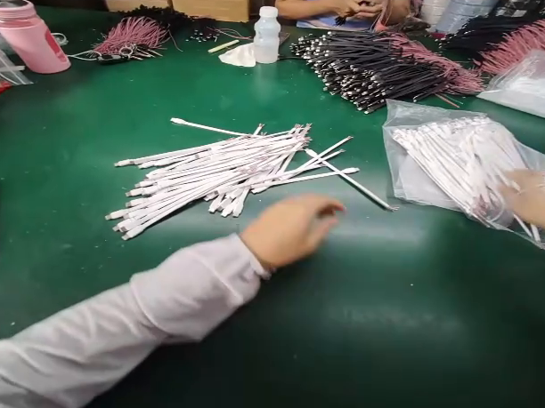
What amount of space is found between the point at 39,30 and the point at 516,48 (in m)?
1.42

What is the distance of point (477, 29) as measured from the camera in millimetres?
871

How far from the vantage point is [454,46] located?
0.87 meters

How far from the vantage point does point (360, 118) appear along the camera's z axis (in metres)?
0.60

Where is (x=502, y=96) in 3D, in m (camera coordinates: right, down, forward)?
(0.613, -0.376, 0.686)

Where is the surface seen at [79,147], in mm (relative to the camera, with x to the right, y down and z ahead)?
(-359, -139, 506)

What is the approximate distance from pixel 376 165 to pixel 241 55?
0.61 meters

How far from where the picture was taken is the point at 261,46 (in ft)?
2.19

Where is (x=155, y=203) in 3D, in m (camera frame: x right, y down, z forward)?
(-0.171, -0.003, 0.422)

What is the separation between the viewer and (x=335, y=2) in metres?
0.95

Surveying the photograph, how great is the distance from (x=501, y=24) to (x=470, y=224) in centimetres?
112.4

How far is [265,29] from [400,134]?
1.640ft

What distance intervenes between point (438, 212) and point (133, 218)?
0.46m

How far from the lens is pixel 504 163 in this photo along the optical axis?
1.565 feet

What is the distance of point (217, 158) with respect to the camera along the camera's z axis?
47.1cm

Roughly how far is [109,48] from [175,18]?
0.33 m

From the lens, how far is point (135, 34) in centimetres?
71.8

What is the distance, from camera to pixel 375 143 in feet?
1.79
